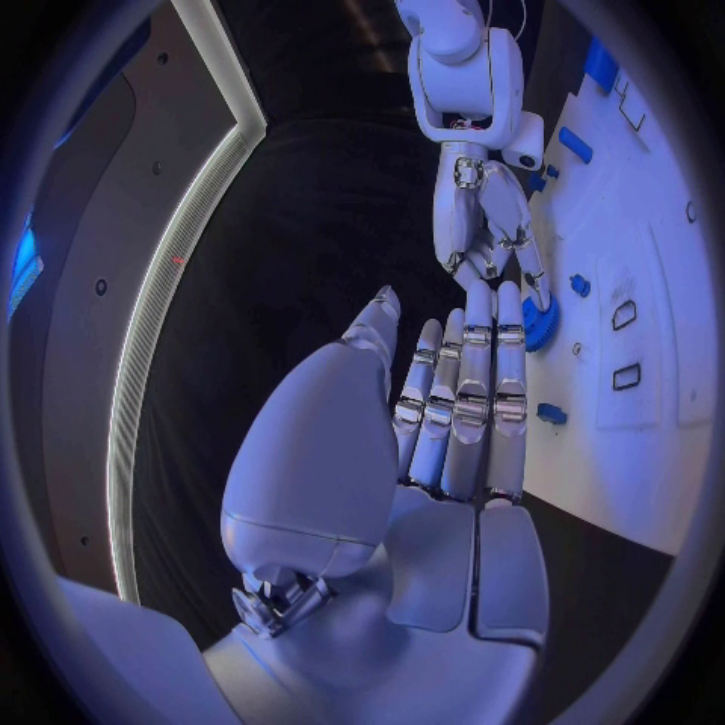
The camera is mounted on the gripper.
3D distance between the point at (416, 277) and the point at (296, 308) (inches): 15.3
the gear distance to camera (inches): 6.8
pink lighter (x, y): not in this picture
